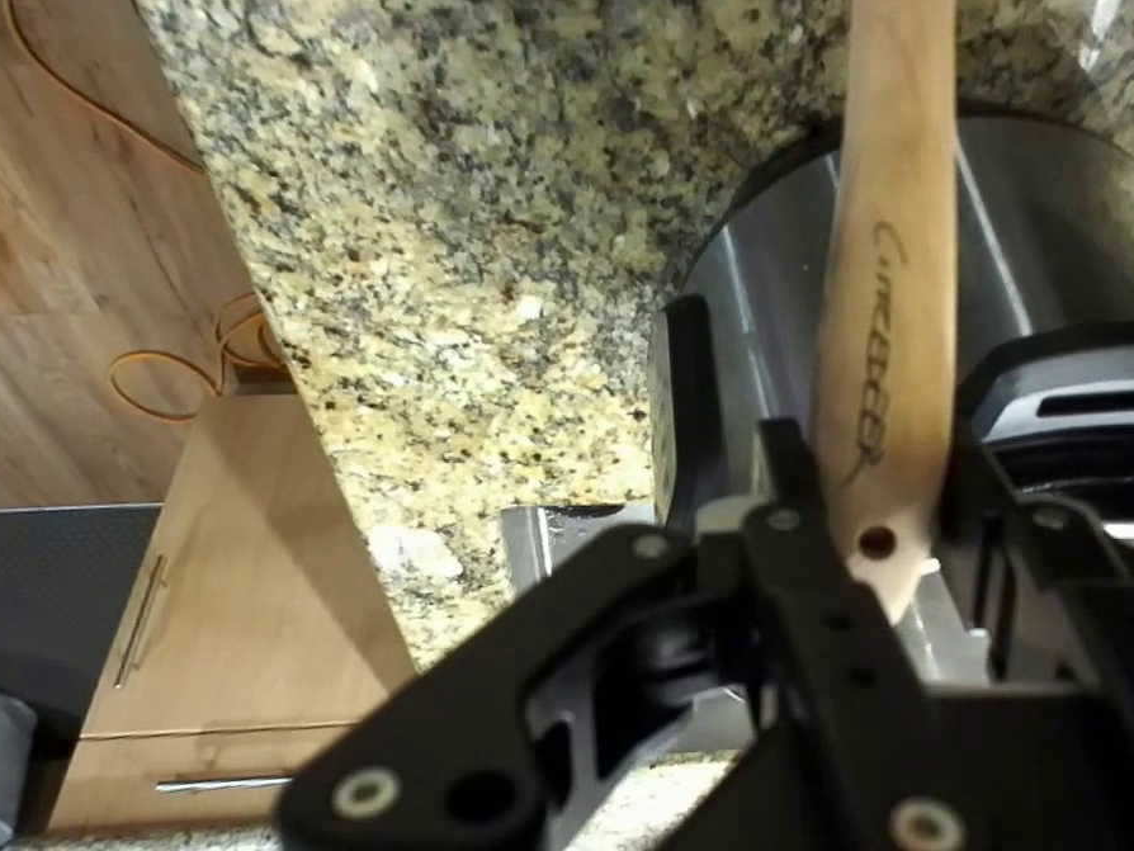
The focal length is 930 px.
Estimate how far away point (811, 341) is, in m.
0.321
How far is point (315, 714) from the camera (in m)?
1.282
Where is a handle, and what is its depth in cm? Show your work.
Location: (886, 341)
Endpoints: (828, 272), (957, 281)
Size in pixels = √((957 - 828)² + (281 - 272)²) = 129 px
Actual size ≈ 2.1 cm
Depth = focal length × actual size / size in pixels = 930 × 2.1 / 129 = 15.1 cm
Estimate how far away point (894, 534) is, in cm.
15.3
